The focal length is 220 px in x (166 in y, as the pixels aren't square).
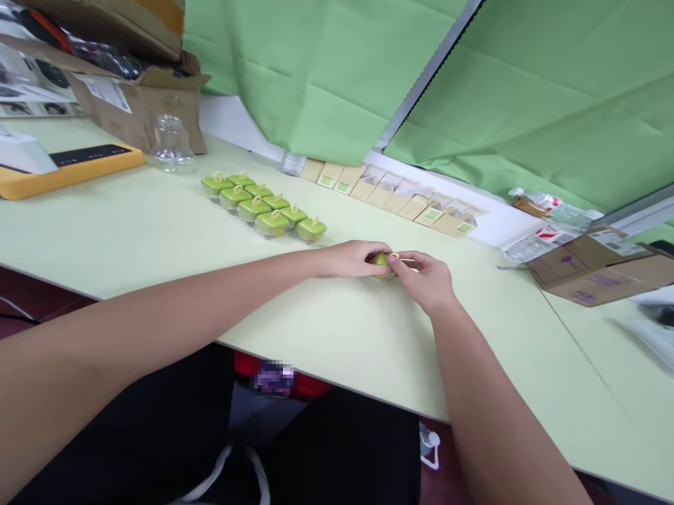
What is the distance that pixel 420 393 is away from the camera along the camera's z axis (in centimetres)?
25.8

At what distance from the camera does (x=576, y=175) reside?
612mm

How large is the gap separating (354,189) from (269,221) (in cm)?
35.0

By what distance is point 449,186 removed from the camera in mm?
619

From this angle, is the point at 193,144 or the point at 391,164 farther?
the point at 391,164

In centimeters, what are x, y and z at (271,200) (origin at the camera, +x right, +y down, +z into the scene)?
(-12.1, -12.6, 39.9)

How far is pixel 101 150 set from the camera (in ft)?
1.17

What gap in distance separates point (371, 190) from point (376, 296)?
406 mm

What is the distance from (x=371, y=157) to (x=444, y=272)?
17.81 inches

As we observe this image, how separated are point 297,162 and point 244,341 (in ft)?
1.81

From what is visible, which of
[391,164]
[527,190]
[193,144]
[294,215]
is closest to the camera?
[294,215]

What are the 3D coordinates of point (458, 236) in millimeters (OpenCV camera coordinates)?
(357, -63, 660)

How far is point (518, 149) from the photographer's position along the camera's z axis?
0.59 meters

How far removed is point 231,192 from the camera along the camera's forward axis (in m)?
0.37

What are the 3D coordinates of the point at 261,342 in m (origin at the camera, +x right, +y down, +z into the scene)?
(-0.083, 0.131, 0.243)

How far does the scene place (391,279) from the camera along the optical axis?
1.284 feet

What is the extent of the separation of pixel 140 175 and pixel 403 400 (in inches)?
23.35

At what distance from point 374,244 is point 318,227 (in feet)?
0.34

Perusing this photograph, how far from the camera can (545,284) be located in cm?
59.3

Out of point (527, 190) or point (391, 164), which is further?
point (527, 190)

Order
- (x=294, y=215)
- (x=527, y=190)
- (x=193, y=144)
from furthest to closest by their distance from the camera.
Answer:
(x=527, y=190) → (x=193, y=144) → (x=294, y=215)

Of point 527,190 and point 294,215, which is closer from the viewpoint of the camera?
point 294,215

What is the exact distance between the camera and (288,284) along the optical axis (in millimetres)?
252
